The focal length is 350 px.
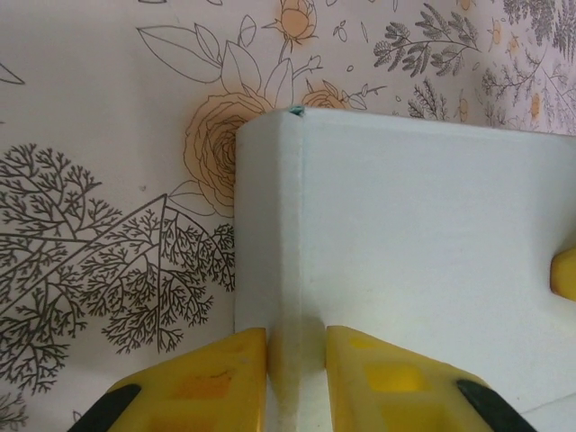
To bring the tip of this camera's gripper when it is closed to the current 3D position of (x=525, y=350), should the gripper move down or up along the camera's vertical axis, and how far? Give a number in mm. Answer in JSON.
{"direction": "down", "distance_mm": 19}

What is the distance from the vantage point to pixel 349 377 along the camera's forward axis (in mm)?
65

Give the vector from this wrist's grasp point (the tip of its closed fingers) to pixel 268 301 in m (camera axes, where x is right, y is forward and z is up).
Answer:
(-0.008, 0.001, 0.011)

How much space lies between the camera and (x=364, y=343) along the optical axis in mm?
80

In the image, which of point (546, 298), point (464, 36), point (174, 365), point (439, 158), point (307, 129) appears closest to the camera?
point (174, 365)

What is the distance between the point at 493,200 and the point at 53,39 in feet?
0.482

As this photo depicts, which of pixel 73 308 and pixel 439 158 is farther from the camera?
pixel 439 158

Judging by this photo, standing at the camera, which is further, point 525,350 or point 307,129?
point 525,350

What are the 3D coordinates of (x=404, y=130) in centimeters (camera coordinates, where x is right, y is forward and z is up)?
(3.6, 11.0, 2.7)

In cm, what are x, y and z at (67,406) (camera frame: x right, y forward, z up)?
(-5.9, 9.2, -5.0)

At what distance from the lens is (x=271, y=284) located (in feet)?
0.304

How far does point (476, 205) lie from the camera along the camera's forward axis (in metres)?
0.126

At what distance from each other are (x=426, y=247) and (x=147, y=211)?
8.6 centimetres

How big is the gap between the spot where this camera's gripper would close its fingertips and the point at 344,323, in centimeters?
1.4

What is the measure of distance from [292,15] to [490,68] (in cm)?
17.1

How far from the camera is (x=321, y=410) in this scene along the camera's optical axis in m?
0.094

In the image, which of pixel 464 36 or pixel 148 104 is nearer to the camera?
pixel 148 104

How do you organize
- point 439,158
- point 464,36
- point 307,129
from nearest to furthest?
1. point 307,129
2. point 439,158
3. point 464,36

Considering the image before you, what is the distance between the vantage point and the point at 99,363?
0.096 m

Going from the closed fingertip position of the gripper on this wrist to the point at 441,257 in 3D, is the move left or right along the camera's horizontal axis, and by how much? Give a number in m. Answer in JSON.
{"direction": "right", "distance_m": 0.048}

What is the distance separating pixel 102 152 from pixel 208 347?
0.058 meters

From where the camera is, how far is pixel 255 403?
0.215 ft

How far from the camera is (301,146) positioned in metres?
0.091

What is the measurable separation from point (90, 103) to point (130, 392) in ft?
0.231

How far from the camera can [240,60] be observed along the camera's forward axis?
0.115 meters

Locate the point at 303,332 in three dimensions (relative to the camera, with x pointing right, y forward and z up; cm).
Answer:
(0.3, 9.0, -3.0)
